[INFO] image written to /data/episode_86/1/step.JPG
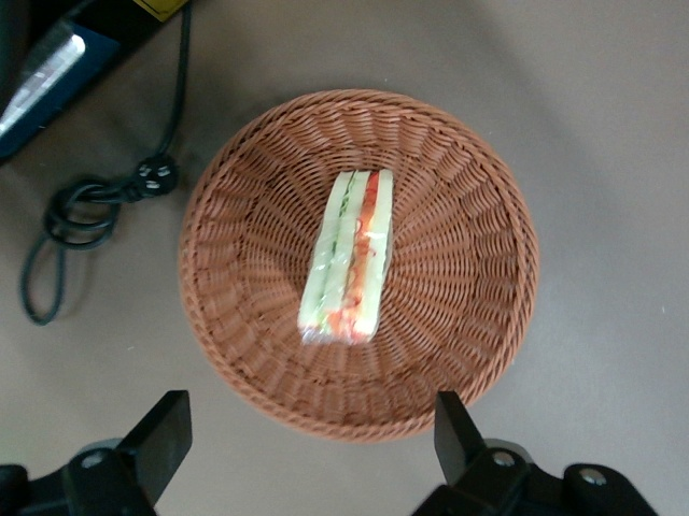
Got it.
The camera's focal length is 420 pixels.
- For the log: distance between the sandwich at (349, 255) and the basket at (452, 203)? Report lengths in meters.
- 0.124 m
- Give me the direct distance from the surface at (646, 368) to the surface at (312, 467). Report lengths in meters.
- 0.338 m
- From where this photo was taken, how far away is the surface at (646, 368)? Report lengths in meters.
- 0.387 m
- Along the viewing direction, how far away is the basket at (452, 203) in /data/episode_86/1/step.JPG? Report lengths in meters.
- 0.364 m
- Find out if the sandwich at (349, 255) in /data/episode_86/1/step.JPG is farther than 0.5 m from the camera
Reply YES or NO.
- NO
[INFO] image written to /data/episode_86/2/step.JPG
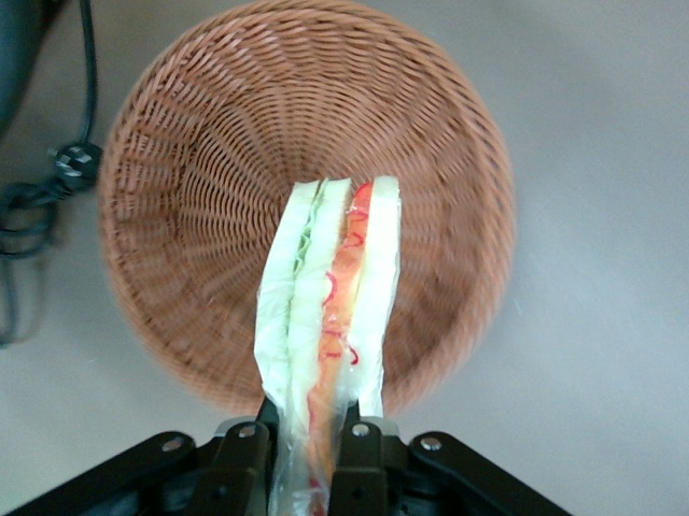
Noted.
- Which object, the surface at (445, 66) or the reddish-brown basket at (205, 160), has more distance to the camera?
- the reddish-brown basket at (205, 160)
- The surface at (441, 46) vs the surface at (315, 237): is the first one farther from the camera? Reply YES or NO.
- YES
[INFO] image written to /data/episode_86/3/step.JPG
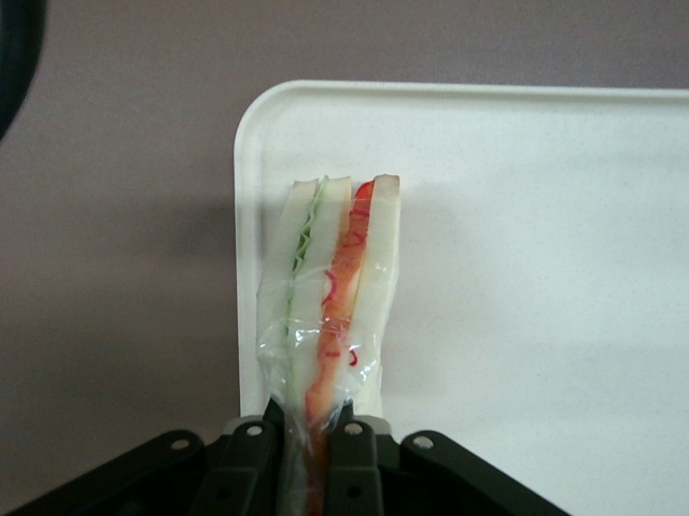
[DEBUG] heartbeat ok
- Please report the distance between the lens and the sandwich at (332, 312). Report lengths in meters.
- 0.149 m
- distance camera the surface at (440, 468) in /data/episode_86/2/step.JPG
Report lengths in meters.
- 0.099 m
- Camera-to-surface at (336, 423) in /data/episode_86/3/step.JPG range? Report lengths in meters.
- 0.124 m
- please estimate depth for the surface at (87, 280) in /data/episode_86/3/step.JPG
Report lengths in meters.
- 0.241 m
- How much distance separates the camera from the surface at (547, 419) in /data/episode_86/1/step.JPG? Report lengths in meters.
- 0.403 m
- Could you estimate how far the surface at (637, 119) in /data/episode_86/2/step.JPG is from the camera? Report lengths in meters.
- 0.284 m
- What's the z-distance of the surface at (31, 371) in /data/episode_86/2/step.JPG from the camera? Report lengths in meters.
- 0.405 m
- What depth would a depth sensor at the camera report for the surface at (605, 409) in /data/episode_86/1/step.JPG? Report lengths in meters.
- 0.397 m
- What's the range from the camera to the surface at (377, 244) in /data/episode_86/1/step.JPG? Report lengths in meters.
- 0.300 m
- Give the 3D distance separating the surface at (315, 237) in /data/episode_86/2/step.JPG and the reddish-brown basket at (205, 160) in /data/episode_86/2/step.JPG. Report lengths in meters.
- 0.203 m
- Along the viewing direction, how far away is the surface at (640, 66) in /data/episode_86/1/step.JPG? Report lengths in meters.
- 0.344 m
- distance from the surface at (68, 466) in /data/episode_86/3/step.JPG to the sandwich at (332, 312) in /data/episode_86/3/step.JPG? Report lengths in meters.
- 0.245 m
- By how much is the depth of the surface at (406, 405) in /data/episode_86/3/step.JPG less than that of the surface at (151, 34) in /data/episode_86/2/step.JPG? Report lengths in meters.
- 0.103 m
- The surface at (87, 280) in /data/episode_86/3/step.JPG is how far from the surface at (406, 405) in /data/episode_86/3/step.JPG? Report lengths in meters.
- 0.198 m
